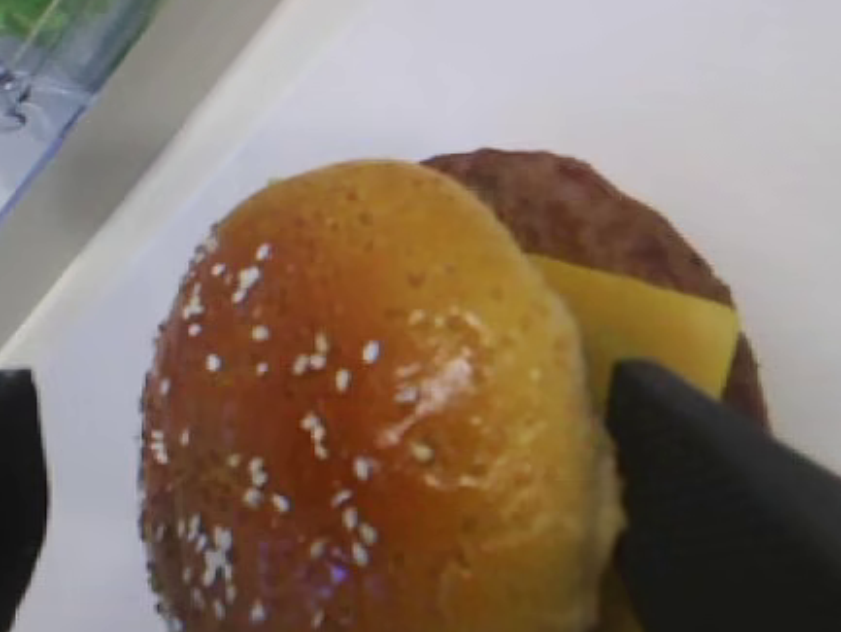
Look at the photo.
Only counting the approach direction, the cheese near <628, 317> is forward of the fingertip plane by 2.5 cm.
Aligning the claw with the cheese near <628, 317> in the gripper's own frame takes 4.6 cm right and 0.9 cm up.
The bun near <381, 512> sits 2.3 cm from the gripper's fingertips.
